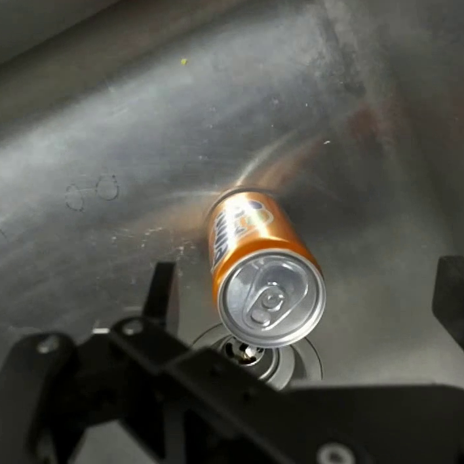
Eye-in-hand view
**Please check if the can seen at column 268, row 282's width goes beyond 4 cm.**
Yes.

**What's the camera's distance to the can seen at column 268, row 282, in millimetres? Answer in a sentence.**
The can seen at column 268, row 282 appears at a camera distance of 238 mm.

